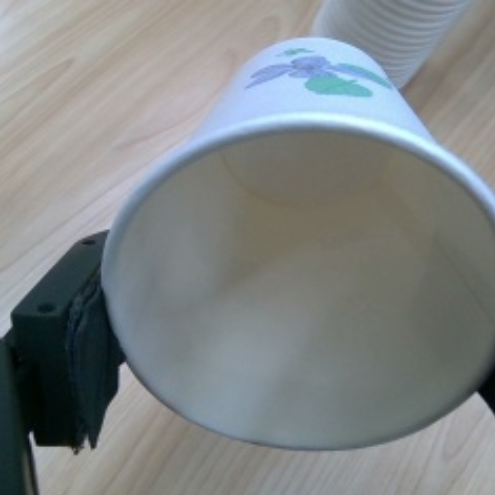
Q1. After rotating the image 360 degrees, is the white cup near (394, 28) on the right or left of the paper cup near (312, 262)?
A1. Right

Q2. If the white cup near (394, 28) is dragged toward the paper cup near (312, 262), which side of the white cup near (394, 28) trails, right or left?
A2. Right

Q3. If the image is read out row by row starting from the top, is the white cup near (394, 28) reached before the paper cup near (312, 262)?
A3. Yes

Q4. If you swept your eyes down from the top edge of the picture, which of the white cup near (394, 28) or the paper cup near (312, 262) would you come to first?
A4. The white cup

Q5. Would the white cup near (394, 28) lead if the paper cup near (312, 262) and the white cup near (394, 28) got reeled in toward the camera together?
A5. No

